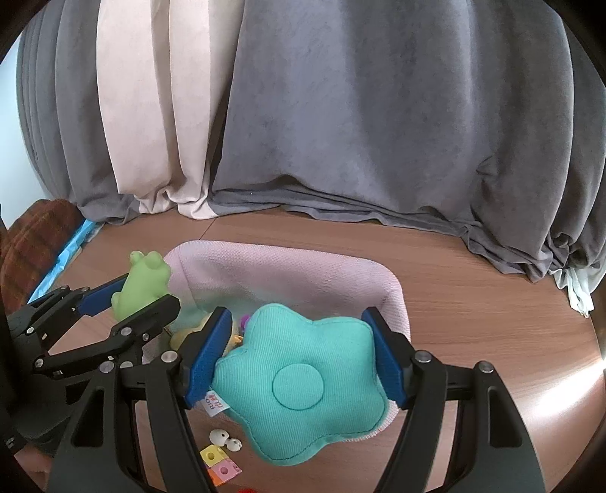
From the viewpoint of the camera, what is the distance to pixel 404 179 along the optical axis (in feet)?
1.185

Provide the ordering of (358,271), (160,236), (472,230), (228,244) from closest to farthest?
1. (358,271)
2. (228,244)
3. (472,230)
4. (160,236)

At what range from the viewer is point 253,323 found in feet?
0.321

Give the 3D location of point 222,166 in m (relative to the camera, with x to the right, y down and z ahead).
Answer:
(-0.135, -0.145, 0.392)

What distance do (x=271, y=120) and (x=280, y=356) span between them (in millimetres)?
309

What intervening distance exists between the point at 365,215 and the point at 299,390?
1.298 feet

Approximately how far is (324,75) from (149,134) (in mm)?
313

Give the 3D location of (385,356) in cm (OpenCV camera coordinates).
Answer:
(3.5, 4.3, 8.0)

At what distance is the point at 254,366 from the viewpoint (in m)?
0.086

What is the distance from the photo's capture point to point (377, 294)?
176 mm

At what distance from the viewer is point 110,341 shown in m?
0.083

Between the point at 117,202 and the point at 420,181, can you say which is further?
the point at 117,202

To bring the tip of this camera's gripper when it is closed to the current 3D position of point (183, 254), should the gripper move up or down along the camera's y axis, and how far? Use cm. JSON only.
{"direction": "up", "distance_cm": 2.9}

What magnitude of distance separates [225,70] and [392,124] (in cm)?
27.8

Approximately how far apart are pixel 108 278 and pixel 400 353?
486 mm

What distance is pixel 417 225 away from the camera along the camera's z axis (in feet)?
1.358

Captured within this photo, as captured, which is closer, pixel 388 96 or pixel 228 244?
pixel 228 244

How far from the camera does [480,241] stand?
0.350 meters

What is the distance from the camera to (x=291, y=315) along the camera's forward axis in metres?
0.100

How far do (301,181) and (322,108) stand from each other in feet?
0.435

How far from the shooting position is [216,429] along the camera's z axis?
17.2 cm

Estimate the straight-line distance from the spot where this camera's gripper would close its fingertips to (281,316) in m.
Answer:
0.032

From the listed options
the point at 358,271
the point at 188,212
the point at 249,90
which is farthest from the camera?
the point at 188,212

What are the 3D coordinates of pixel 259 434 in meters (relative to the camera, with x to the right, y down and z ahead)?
(-0.015, 0.078, 0.072)

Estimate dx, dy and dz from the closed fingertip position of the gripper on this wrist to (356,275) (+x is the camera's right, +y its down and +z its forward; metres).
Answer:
(0.049, -0.013, 0.060)

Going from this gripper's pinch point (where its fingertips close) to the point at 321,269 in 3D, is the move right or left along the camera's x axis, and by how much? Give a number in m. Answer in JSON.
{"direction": "right", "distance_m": 0.020}

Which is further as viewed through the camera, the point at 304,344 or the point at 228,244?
the point at 228,244
